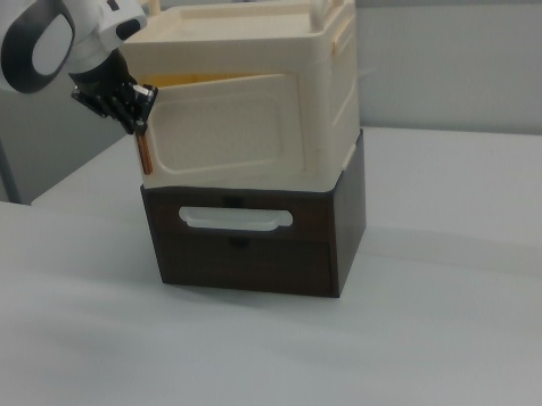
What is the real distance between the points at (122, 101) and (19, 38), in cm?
24.4
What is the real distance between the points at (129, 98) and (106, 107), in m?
0.047
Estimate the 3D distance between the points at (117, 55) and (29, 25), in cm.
18.2
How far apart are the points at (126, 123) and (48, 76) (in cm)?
26.6
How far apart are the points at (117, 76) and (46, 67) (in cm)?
16.2
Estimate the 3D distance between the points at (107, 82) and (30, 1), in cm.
18.0
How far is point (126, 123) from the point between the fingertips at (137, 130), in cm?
2.5
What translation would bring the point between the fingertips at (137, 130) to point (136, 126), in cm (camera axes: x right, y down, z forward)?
0.3, 0.1, -3.1
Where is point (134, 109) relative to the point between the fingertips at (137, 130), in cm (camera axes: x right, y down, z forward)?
0.4, -2.0, -4.8
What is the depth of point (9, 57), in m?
0.737
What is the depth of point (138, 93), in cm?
95.6
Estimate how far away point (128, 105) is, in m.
0.980
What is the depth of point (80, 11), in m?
0.811
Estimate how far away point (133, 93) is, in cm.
95.1
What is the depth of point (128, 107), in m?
0.992
